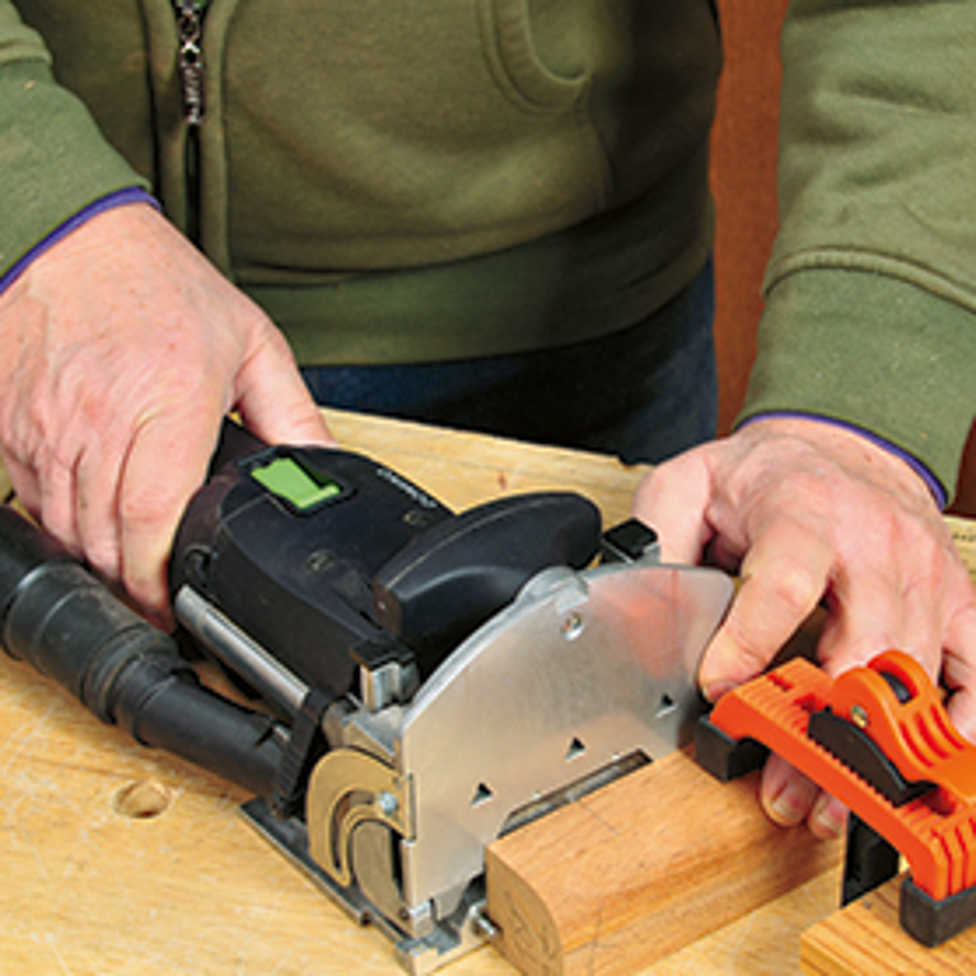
Query: What is the Euclidean distance between the black tool body located at (362, 557) and the blue jeans located at (456, 393)? Use millimetres.
Result: 380
